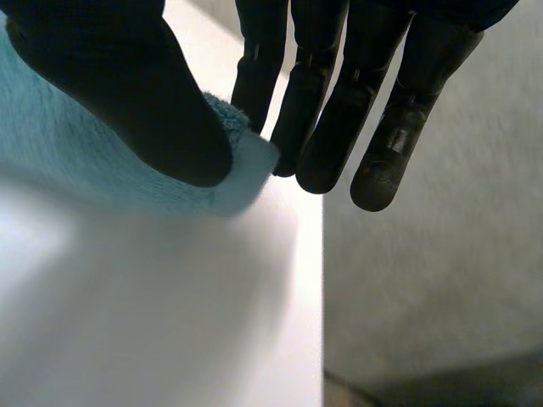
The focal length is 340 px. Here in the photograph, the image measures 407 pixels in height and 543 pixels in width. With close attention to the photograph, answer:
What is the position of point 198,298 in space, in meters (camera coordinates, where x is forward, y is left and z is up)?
(0.171, 0.036, -0.050)

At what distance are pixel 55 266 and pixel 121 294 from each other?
1.14 inches

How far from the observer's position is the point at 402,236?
763 millimetres

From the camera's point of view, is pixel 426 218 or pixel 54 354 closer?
pixel 54 354

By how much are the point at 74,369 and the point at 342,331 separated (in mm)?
956

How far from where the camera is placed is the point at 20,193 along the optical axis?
0.141 metres

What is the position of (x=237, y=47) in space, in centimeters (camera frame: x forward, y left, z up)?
(55.4, 5.1, 25.4)

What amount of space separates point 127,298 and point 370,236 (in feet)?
2.287

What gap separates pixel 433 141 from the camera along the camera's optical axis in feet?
2.091

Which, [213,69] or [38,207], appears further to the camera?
[213,69]

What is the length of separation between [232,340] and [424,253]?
72.6cm

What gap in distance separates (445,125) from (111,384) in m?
0.662

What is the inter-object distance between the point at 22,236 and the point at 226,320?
0.327 feet

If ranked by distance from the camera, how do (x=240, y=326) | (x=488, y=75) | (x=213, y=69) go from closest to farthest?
(x=240, y=326) → (x=213, y=69) → (x=488, y=75)

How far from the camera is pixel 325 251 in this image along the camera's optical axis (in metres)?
0.819

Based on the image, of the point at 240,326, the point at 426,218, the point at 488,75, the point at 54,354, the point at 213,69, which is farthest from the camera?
the point at 426,218

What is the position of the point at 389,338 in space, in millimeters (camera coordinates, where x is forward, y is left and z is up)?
(960, -348, -399)

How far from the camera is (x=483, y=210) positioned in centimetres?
70.1

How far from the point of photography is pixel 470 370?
3.250ft

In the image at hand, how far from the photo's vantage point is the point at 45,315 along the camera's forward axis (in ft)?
0.409

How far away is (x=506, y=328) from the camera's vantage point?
876 mm

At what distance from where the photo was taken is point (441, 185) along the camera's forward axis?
0.684 m

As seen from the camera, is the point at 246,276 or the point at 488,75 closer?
the point at 246,276
